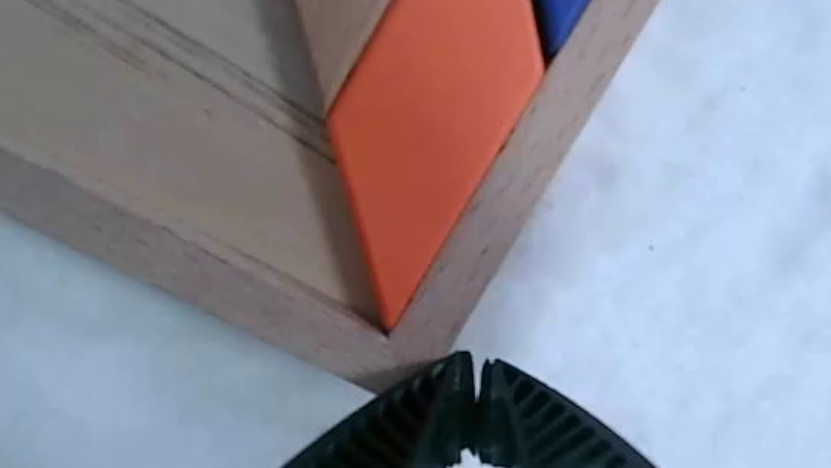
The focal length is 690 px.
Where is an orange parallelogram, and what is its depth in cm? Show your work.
Position in the image: (436, 107)
Edge pixels: (357, 66), (500, 148)
Apparent span = sqrt((500 - 357)^2 + (148 - 66)^2) = 165 px
Real span ≈ 2.5 cm
Depth = focal length * real span / apparent span = 690 * 2.5 / 165 = 10.5 cm
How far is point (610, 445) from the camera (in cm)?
9.7
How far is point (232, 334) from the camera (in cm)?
11.8
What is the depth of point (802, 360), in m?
0.135
